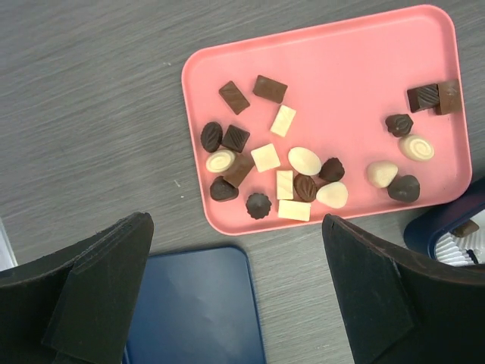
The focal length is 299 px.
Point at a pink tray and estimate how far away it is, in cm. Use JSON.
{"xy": [341, 83], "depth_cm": 34.2}
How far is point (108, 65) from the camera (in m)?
0.363
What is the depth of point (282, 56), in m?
0.344
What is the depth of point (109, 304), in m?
0.102
